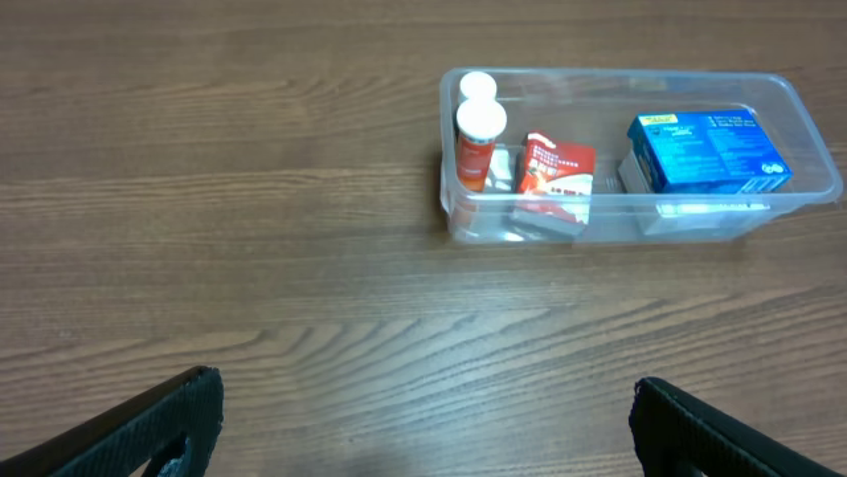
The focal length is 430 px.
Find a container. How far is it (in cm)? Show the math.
Pixel: (580, 105)
Edges: (640, 71), (641, 242)
Apparent span = √((641 - 640)² + (242 - 71)²) = 171 px
Actual span ≈ 15.5 cm
Distance from the camera = focal length · actual span / apparent span = 430 · 15.5 / 171 = 39.0 cm
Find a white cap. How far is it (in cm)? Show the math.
Pixel: (481, 114)
Edges: (457, 119), (506, 119)
Apparent span = 506 - 457 = 49 px
Actual span ≈ 3.4 cm
Distance from the camera = focal length · actual span / apparent span = 430 · 3.4 / 49 = 29.8 cm
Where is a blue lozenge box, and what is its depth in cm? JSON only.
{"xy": [704, 151], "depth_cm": 38.1}
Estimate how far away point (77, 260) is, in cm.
37.9
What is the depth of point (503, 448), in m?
0.34
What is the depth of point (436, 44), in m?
0.52
